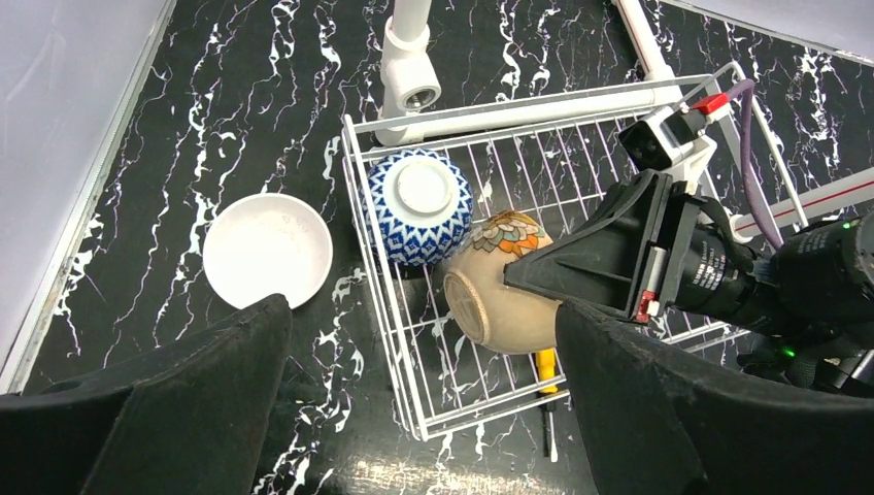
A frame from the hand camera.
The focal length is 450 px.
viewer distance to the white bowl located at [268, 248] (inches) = 17.0
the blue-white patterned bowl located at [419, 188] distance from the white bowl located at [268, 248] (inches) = 6.5
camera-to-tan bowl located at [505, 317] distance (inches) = 12.2
